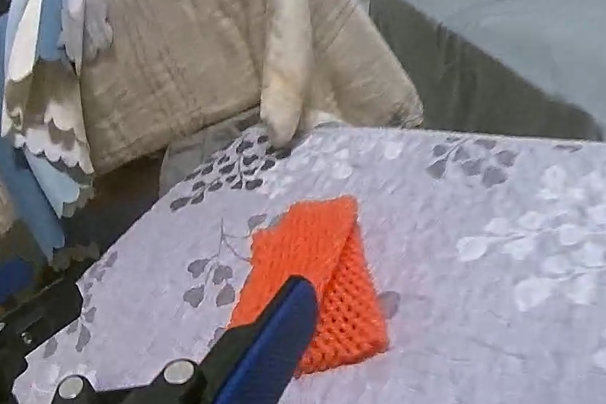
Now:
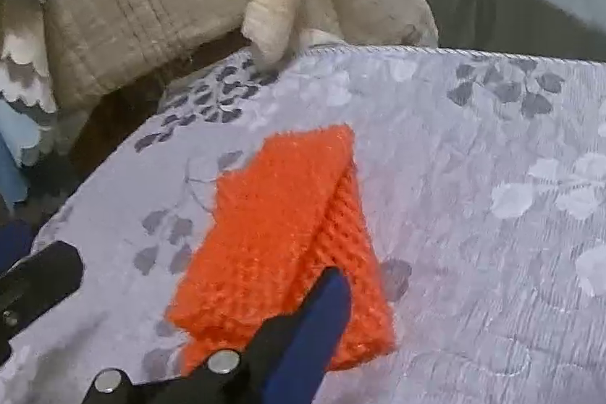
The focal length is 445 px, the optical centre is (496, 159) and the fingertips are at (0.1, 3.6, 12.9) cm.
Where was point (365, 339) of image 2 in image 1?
[368, 339]
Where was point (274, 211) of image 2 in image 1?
[300, 258]
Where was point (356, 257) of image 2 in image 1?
[361, 288]
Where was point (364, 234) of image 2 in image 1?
[367, 273]
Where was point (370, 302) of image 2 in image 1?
[372, 316]
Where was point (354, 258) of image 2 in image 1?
[360, 289]
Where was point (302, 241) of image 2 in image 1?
[323, 279]
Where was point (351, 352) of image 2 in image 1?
[359, 349]
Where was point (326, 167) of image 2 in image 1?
[338, 227]
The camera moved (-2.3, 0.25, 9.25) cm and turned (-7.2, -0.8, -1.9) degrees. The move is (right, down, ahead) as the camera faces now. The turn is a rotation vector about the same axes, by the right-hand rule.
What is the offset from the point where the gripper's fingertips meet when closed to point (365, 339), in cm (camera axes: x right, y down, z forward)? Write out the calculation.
Same point in image 1: (368, 339)
Lens distortion: too large to triangulate
Depth ~ 16.2 cm
Right of the camera ~ -5.2 cm
Down from the camera ~ 7.2 cm
From the fingertips = (right, down, depth) - fingertips = (-5.2, 7.2, 16.2) - (0.1, 3.6, 12.9) = (-5.3, 3.6, 3.3) cm
Would closing now pinch that exact spot? no
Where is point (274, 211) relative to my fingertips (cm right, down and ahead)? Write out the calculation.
Same point in image 1: (300, 258)
Lens distortion: large, but it mostly cancels out here
Corrected for the turn = (300, 258) rotated by (7.2, 0.8, 1.9) degrees = (309, 194)
Shift in x = 309 - 274 = 35 px
Pixels from centre = 309 - 496 = -187 px
Depth = (focal length * move right - pixels from centre * move ahead) / shift = (445 * (-2.3) - (-187) * 9.25) / 35 = (-1023.5 - (-1729.75)) / 35 = 706.25 / 35 = 20.2 cm
Right of the camera ~ -11.1 cm
Down from the camera ~ 2.6 cm
From the fingertips = (right, down, depth) - fingertips = (-11.1, 2.6, 20.2) - (0.1, 3.6, 12.9) = (-11.2, -1.0, 7.3) cm
Would closing now pinch that exact spot? no
